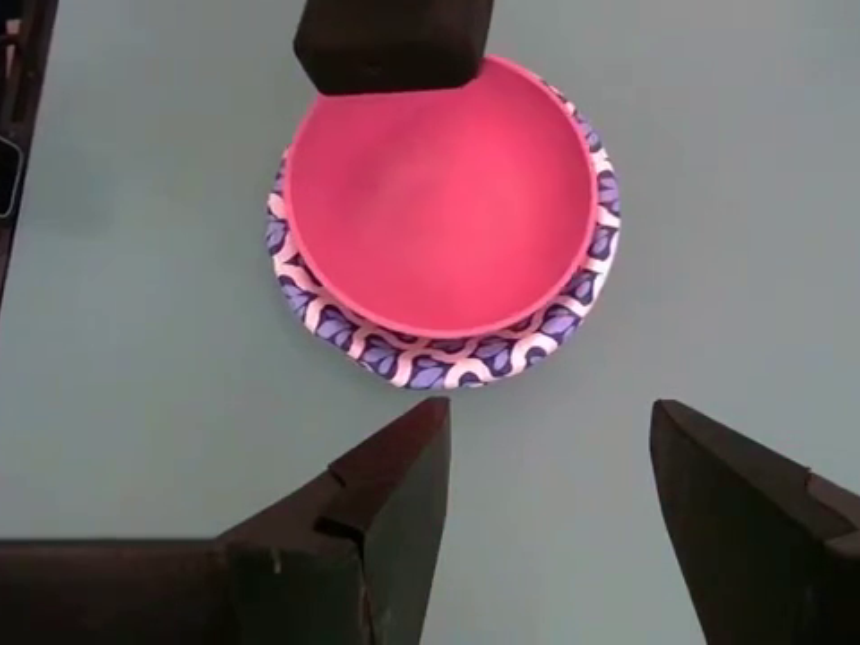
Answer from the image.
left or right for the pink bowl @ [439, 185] Left.
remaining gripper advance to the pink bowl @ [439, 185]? ~23.5 cm.
